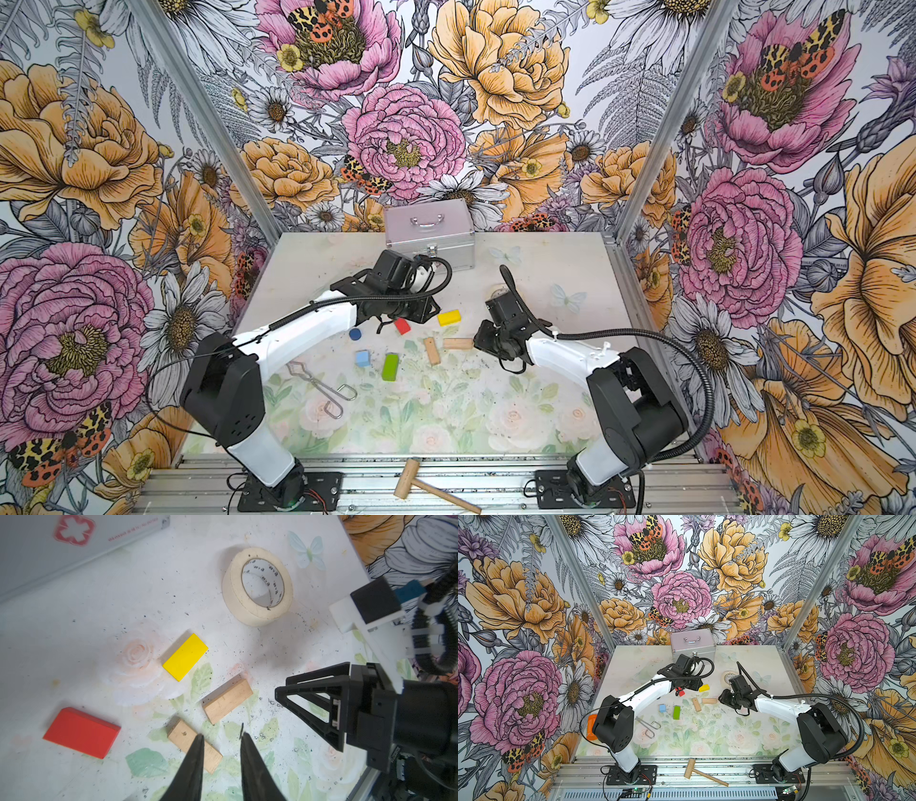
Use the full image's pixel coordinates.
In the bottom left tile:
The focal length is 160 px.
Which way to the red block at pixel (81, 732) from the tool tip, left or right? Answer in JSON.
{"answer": "left"}
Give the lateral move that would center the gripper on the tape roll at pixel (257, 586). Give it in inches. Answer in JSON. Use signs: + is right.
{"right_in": 2.7}
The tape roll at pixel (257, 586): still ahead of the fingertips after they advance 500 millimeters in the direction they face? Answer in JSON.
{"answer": false}
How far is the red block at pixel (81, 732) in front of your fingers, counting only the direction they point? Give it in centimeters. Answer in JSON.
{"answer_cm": 5.8}
